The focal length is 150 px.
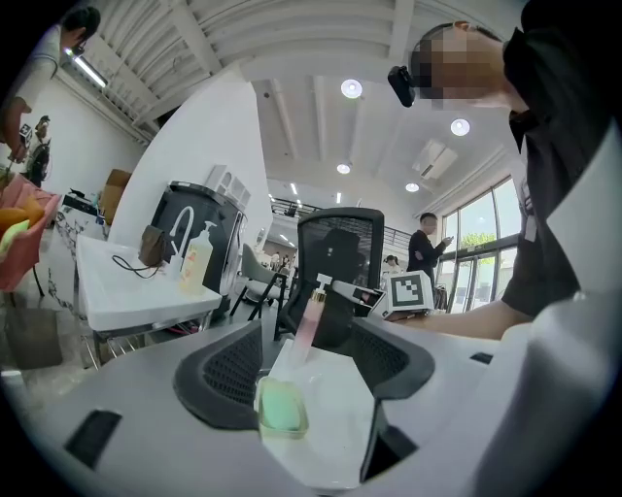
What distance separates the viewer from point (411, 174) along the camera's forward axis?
4.843m

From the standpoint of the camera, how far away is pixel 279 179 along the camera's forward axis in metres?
6.293

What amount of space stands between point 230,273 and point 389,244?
20.750ft

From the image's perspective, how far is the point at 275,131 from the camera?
17.395 ft

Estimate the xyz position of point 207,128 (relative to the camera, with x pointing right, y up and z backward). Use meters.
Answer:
(-1.419, 1.742, -1.483)

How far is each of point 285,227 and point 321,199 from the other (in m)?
2.256

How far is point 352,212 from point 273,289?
97.4 centimetres

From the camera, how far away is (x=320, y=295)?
0.357m

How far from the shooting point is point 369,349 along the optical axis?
2.77 inches

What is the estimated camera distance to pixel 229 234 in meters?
1.089

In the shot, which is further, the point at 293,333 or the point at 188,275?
the point at 293,333

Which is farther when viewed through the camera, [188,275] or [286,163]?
[286,163]

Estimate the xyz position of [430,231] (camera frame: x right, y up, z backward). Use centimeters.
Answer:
(135.8, 20.7, -133.3)

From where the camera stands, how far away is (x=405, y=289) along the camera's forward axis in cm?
22.4

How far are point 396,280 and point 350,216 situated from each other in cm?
30.5

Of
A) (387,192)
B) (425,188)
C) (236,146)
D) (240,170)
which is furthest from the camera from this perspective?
(387,192)

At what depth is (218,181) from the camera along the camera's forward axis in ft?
6.381

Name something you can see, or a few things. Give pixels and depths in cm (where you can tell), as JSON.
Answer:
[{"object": "bottle", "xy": [309, 326], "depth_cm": 33.8}, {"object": "green soap dish", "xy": [283, 409]}]
